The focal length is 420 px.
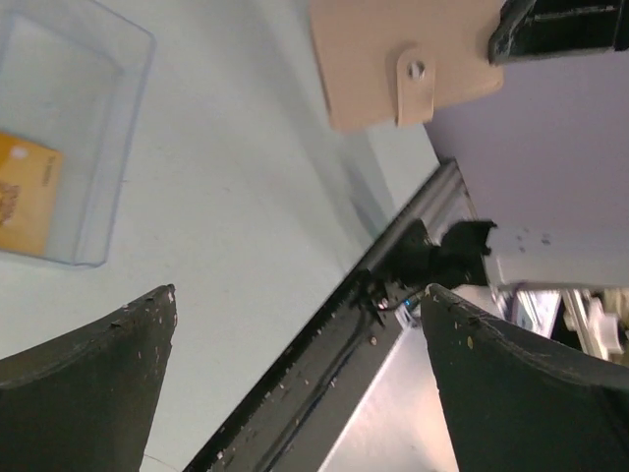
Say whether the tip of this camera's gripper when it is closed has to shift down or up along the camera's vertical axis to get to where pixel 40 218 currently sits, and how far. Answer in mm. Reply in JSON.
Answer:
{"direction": "up", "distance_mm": 32}

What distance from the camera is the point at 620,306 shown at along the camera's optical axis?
1.40m

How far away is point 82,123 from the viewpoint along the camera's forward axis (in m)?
0.35

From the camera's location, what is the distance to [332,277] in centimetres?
55.5

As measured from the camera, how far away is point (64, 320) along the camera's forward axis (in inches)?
12.79

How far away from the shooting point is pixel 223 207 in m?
0.45

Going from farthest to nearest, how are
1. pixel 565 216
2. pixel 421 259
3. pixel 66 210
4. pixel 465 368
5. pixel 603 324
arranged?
pixel 603 324 > pixel 565 216 > pixel 421 259 > pixel 66 210 > pixel 465 368

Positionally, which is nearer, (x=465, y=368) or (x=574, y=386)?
(x=574, y=386)

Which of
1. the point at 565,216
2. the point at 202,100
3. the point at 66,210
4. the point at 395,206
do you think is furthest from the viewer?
the point at 565,216

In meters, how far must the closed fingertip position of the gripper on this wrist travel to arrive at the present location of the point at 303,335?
0.37

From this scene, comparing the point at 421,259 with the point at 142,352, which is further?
the point at 421,259

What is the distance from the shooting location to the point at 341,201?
0.59 meters

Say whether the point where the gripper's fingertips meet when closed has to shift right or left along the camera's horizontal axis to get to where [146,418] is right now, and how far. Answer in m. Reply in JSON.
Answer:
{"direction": "left", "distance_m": 0.041}

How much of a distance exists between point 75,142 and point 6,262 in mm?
111

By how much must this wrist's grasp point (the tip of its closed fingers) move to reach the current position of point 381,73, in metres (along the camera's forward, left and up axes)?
(0.098, -0.045, 0.114)

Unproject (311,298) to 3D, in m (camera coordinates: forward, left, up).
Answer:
(0.522, 0.005, -0.077)

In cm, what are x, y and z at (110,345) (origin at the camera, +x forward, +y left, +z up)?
(9.6, 4.7, -2.5)

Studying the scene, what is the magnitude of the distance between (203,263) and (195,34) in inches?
9.65

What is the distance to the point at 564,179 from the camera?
76.1 centimetres

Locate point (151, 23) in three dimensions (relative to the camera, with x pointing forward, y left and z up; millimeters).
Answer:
(413, 162, 212)

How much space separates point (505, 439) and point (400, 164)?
25.59 inches

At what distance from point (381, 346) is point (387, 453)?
0.477 ft

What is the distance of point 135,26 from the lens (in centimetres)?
40.0

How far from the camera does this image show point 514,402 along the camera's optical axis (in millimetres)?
84

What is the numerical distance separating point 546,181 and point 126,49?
2.364 ft

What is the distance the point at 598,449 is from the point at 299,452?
18.29 inches
